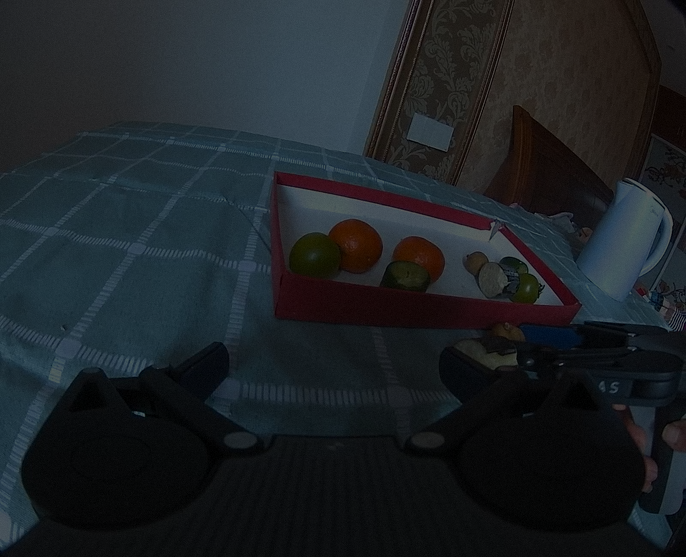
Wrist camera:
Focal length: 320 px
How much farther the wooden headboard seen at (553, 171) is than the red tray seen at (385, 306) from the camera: 99.3 cm.
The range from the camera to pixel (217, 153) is 44.0 cm.
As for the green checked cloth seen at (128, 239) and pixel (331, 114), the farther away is pixel (331, 114).
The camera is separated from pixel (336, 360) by 17.4 cm.
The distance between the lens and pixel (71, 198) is 22.7 cm.
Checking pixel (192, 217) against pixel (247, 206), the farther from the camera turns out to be pixel (247, 206).
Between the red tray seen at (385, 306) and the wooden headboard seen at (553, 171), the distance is 149.1 cm.
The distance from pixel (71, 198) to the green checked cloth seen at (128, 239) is 10.9 cm.
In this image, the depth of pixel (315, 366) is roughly 16.6 cm.
